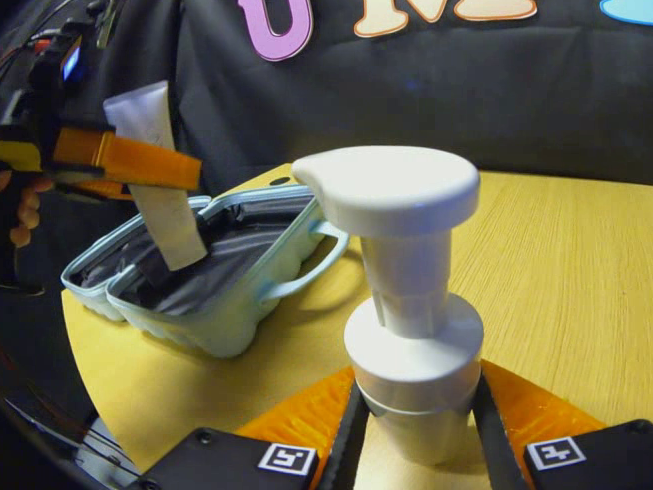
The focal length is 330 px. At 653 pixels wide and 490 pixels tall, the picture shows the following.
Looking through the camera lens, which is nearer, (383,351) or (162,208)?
(383,351)

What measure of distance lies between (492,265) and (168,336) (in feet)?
1.274

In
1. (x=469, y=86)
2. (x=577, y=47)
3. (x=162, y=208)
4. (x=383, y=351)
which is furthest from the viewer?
(x=469, y=86)

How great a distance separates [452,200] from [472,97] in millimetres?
560

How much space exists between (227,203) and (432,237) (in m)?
0.535

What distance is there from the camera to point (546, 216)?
367mm

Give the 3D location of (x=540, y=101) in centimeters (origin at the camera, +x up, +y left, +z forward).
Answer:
(28.4, -34.9, 40.0)

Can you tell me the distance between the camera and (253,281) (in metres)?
0.304

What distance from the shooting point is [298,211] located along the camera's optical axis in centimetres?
49.5

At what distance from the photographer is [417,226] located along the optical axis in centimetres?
6.1

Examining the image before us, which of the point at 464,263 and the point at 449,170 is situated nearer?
the point at 449,170

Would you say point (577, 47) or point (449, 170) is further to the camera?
point (577, 47)

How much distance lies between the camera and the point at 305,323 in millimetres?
330

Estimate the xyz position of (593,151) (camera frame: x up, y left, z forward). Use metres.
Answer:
(0.188, -0.453, 0.385)

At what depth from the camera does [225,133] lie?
976 mm

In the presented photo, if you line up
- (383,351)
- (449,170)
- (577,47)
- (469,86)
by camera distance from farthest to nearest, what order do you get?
(469,86) → (577,47) → (383,351) → (449,170)

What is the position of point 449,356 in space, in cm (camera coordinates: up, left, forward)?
(-3.8, -3.4, 8.4)

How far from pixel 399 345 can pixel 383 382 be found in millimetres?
15

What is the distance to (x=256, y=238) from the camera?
1.682 ft

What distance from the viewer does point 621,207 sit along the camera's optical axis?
319 millimetres

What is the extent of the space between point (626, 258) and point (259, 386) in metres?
0.424

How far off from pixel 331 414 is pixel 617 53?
2.063 ft

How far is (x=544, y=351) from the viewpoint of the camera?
203mm
